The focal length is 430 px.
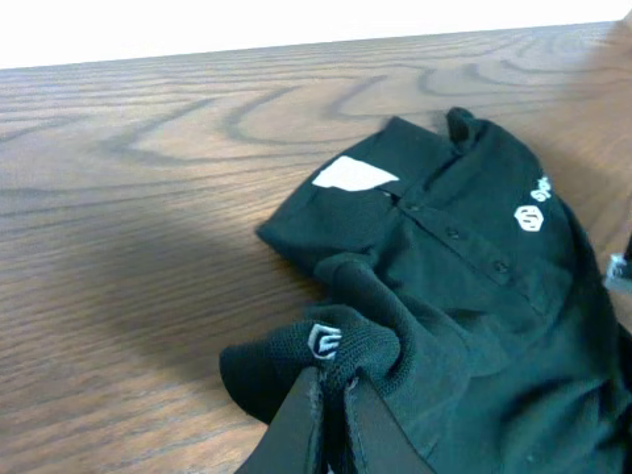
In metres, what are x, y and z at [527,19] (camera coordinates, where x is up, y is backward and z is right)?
(0.327, -0.622, 0.317)

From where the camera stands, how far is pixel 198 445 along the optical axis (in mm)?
255

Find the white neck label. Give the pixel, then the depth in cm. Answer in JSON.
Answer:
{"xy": [356, 174], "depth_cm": 38.6}

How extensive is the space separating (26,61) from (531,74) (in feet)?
1.940

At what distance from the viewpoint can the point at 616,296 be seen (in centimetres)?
40.3

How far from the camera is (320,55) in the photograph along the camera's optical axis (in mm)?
477

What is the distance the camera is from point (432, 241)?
0.343 m

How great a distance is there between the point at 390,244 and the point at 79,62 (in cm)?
31.2

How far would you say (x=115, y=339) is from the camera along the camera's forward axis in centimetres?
27.5

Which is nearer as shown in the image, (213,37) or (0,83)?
(0,83)

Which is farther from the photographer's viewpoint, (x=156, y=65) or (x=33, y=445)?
(x=156, y=65)

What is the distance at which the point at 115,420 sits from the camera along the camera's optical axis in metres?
0.252

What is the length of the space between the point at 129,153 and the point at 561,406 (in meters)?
0.387

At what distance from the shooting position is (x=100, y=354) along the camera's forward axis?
267 mm

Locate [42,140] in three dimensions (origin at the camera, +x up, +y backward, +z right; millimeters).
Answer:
(74, -334, -208)

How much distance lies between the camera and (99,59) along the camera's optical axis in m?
0.388

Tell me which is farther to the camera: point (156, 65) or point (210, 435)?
point (156, 65)

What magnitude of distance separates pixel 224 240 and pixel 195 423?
0.130m
